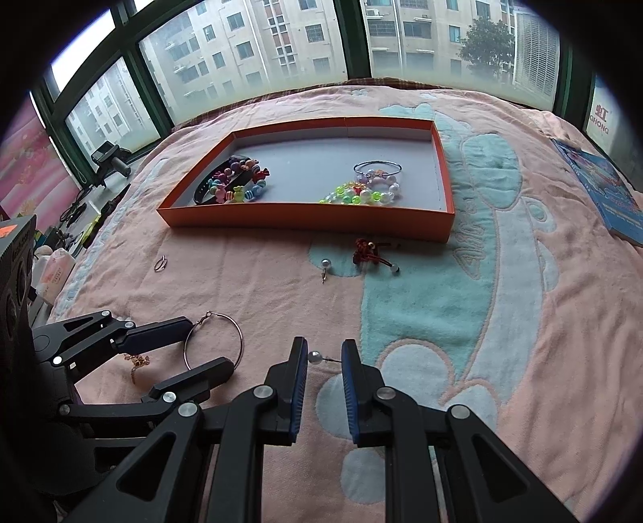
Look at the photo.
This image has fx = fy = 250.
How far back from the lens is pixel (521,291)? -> 13.6 cm
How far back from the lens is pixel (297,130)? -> 30.7 cm
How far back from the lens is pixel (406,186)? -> 21.4 cm
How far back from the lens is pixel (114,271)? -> 23.6 cm
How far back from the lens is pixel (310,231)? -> 20.2 cm
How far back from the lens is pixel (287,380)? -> 8.7 cm
